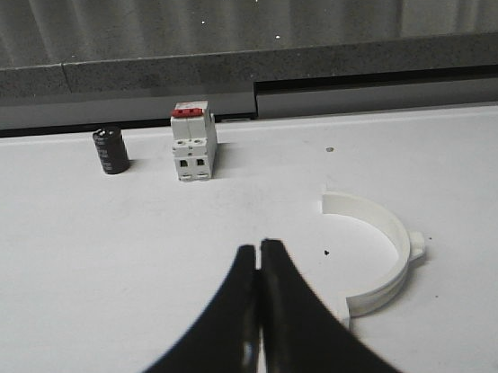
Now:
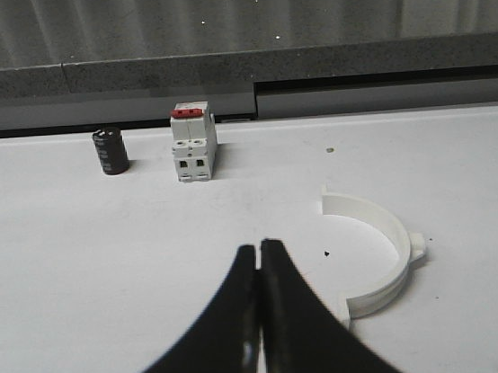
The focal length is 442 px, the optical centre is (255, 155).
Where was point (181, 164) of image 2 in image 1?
[181, 163]
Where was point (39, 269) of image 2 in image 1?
[39, 268]
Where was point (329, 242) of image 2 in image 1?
[329, 241]
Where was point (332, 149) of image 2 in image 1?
[332, 149]
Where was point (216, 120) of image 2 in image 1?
[216, 120]
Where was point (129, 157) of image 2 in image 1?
[130, 157]
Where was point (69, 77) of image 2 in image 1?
[69, 77]
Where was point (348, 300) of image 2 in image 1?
[348, 299]
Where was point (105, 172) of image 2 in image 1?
[105, 171]
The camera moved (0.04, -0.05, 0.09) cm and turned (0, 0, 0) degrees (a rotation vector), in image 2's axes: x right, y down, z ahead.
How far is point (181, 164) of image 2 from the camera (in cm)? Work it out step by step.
Same point in image 1: (181, 163)
Lens distortion: small
Without the rotation = (181, 163) rotated by (0, 0, 0) degrees = (181, 163)
Shift in y = 163 - 164 = -1 px, too small to triangulate
Depth by eye: about 46.0 cm
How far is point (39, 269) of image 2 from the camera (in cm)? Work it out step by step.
Same point in image 1: (39, 268)
Lens distortion: small
Without the rotation = (39, 268) rotated by (0, 0, 0) degrees = (39, 268)
Shift in y = 268 - 269 = -1 px, too small to triangulate
Depth by eye: about 37.4 cm
